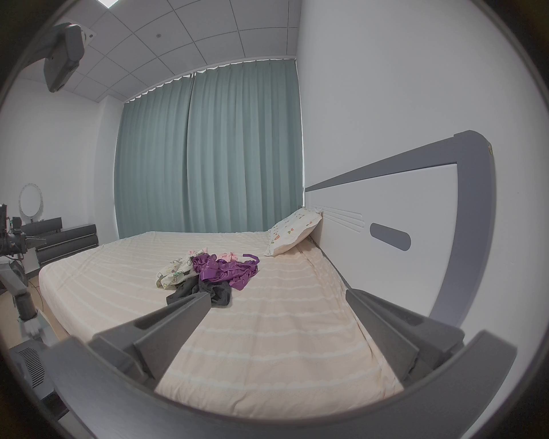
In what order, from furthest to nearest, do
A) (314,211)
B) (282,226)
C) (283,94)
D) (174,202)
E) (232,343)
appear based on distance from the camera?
(174,202), (283,94), (282,226), (314,211), (232,343)

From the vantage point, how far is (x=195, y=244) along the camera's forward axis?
1.150 metres

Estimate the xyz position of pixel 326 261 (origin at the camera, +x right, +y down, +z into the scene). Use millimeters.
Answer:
(280, 224, 750)

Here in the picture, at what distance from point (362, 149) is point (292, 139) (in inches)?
60.58

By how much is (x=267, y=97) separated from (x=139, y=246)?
2277 millimetres

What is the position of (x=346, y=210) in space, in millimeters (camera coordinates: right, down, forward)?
(293, -37, 561)

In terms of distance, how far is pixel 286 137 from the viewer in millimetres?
1742

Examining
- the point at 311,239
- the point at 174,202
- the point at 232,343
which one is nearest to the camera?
the point at 232,343

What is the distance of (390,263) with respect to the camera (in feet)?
0.946

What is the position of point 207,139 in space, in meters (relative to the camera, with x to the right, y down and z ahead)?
(-0.907, -1.091, 1.761)

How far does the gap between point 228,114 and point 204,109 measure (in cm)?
41.2

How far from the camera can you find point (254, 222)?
75.66 inches

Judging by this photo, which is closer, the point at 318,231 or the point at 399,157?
the point at 399,157

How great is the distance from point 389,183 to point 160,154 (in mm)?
2674

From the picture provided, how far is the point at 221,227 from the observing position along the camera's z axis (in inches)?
76.16

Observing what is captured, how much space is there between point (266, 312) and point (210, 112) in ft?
7.775

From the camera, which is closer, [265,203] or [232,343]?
[232,343]

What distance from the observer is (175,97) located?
1655 millimetres

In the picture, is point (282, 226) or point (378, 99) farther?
point (282, 226)

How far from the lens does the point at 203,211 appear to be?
1.908 meters

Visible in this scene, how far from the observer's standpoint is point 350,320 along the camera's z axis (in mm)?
358

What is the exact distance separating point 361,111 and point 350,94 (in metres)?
0.129

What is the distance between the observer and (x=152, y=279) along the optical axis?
0.568 meters
